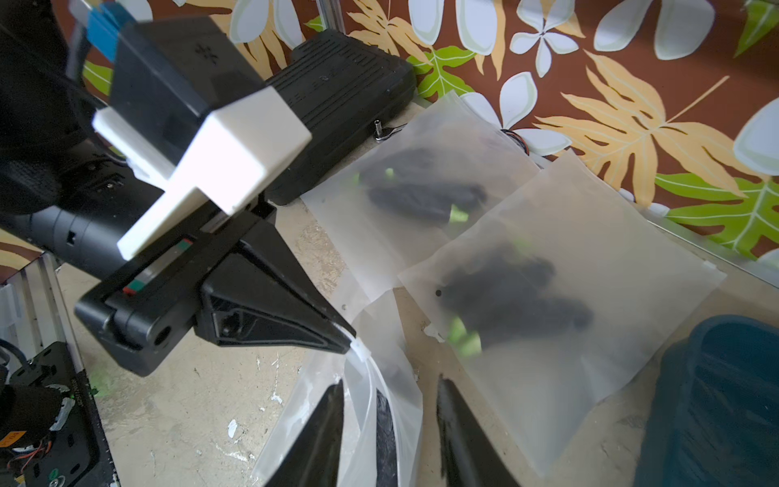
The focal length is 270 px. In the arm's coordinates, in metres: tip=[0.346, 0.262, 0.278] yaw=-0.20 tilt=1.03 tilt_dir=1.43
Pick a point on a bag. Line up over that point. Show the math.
Bag: at (415, 191)
Going straight down, the gripper lands at: (412, 420)
Error right in the image ~ 0.017 m
Error up in the image ~ 0.282 m
Image right, in the arm's axes = (cos(yaw), sin(yaw)) = (cos(-0.20), sin(-0.20)) = (0.980, -0.199)
Image up, in the arm's axes = (-sin(yaw), cos(yaw)) = (0.199, 0.980)
Move = error right * image right + error up * image up = 0.017 * (0.980, -0.199) + 0.282 * (0.199, 0.980) = (0.073, 0.273) m
Target = tip + move = (0.346, 0.262) + (0.073, 0.273) = (0.419, 0.535) m
Length of the move = sqrt(0.073**2 + 0.273**2) = 0.283 m
Lined up to begin with (within 0.02 m)? 0.283 >= 0.02, so no
